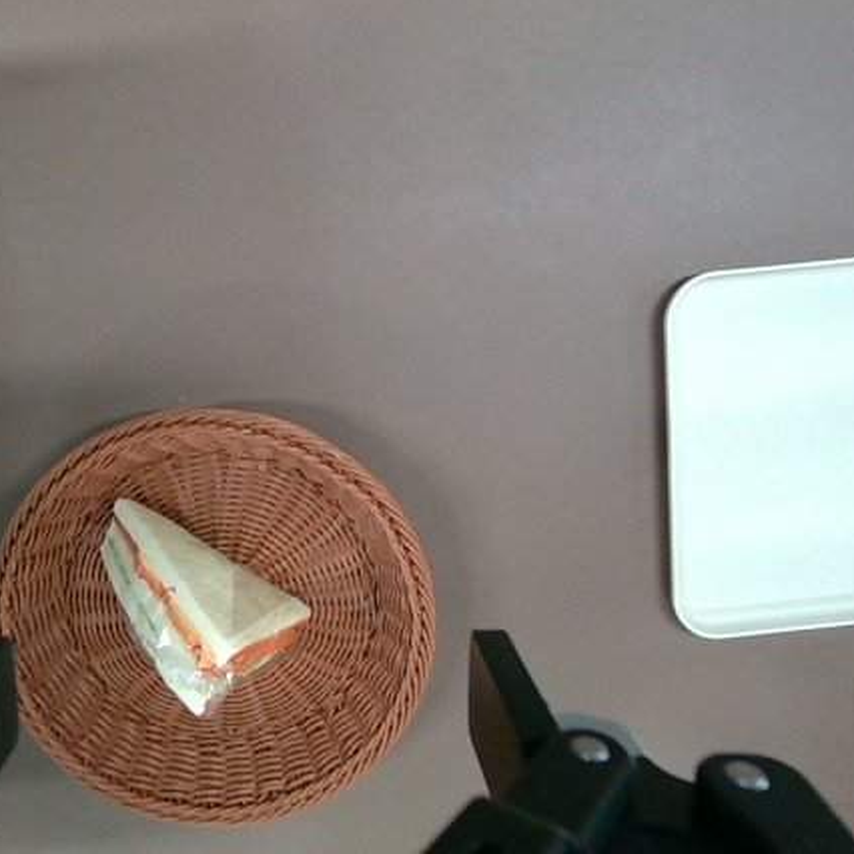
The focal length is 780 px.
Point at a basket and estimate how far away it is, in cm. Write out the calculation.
Position in the image: (359, 516)
Edge pixels: (143, 417), (288, 813)
Size in the image = √((288 − 143)² + (813 − 417)²) = 422 px
Actual size ≈ 29.0 cm
Distance from the camera = focal length × actual size ÷ size in the image = 780 × 29.0 ÷ 422 = 53.6 cm
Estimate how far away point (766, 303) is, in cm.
52.7
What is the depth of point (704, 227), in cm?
51.9
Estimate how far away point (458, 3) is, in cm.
49.4
